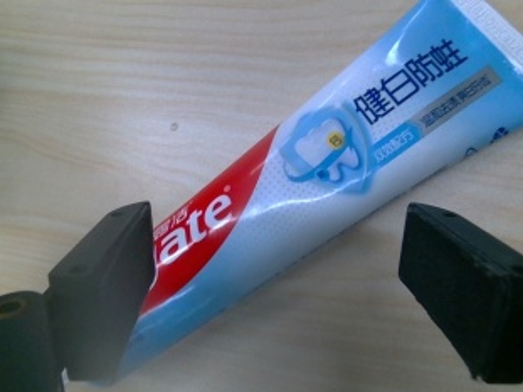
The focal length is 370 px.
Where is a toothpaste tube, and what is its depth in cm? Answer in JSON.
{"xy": [451, 81], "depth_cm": 11.8}
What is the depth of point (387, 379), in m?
0.13
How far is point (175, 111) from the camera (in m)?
0.16
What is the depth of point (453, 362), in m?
0.13
